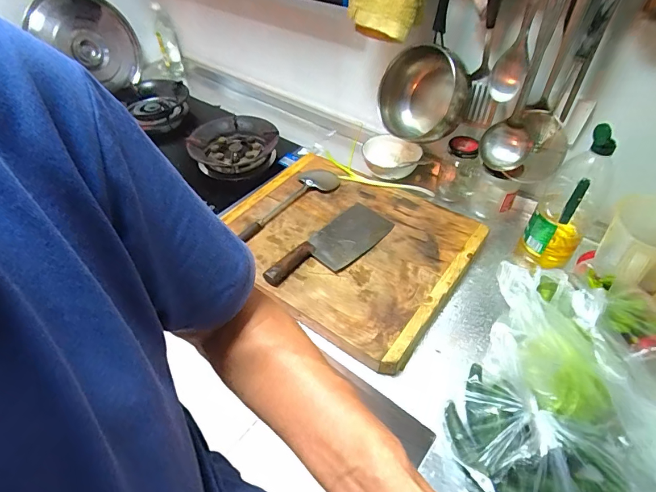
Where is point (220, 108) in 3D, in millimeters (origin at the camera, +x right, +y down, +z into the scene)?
(-346, -443, 1264)

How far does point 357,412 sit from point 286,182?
2.414 ft

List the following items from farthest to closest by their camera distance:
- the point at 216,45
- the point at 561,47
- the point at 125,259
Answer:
1. the point at 216,45
2. the point at 561,47
3. the point at 125,259

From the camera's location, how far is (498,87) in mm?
770

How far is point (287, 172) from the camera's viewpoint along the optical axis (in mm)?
1022

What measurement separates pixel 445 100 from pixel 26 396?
0.93 m

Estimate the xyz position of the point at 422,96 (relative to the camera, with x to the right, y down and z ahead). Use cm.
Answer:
(22.3, -35.4, 92.4)

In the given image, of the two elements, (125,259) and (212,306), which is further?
(212,306)

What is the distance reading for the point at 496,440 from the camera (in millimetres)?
518

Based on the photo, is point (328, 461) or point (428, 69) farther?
point (428, 69)

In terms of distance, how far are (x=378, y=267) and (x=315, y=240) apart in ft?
0.47

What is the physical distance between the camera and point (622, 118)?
70.4 cm

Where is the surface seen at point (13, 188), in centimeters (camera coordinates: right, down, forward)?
(-14.4, -2.6, 17.9)

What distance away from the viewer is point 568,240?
776 mm

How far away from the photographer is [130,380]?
22.0cm

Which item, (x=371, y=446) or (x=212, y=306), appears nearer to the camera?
(x=371, y=446)

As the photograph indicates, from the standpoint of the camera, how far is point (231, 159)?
1.03 m

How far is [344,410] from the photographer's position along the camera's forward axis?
11.87 inches

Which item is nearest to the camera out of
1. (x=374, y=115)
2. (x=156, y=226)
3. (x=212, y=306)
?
(x=156, y=226)

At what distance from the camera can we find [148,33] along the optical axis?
4.262ft

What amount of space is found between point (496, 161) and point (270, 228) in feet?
1.58

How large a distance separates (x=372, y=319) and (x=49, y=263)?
55.3 cm

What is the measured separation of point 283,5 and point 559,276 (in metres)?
0.94
